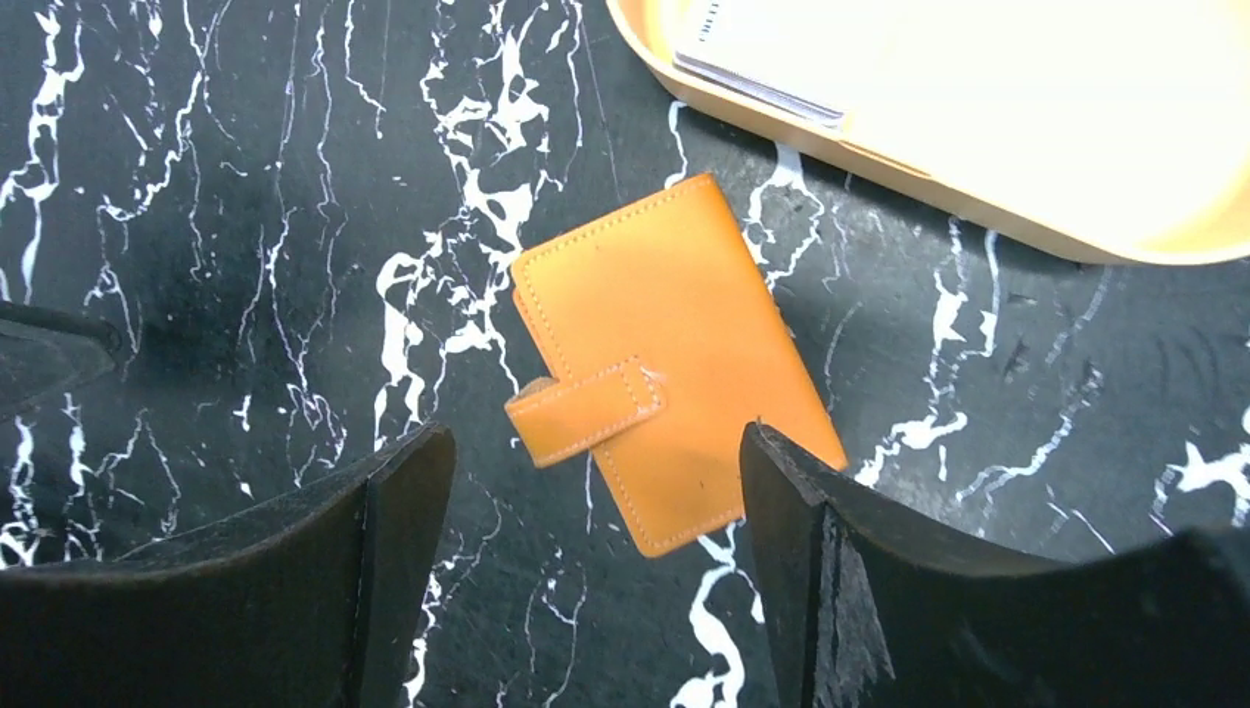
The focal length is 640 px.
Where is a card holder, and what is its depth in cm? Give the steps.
Pixel: (644, 301)
Edge pixels: (579, 229), (721, 526)
Size in the image = sqrt((721 - 579)^2 + (526 - 229)^2) = 329 px
True size ≈ 10.2 cm
Distance = focal length * true size / size in the image = 640 * 10.2 / 329 = 19.8 cm
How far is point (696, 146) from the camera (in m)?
0.215
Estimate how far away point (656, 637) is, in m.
0.243
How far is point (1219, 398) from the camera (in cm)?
18.8
